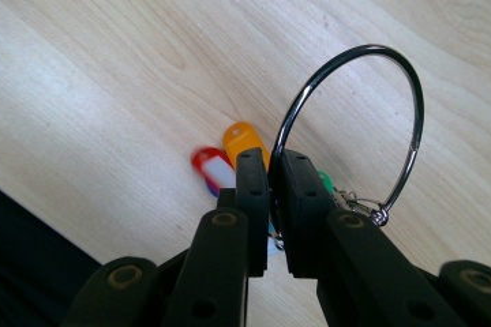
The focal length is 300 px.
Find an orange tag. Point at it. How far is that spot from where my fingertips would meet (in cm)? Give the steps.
Where the fingertips would meet: pixel (269, 180), depth ≈ 11.2 cm
Orange tag: pixel (242, 139), depth ≈ 18.0 cm
Ahead = object depth − fingertip depth = 18.0 − 11.2 = 6.8 cm
Right of the fingertips ≈ -1.1 cm
Down from the fingertips ≈ -2.1 cm
Straight-line distance = √(ahead² + right² + down²) = √(6.8² + (-1.1)² + (-2.1)²) = 7.2 cm
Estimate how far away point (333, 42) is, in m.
0.187
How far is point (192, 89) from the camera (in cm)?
18.5
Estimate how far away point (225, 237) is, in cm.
6.7
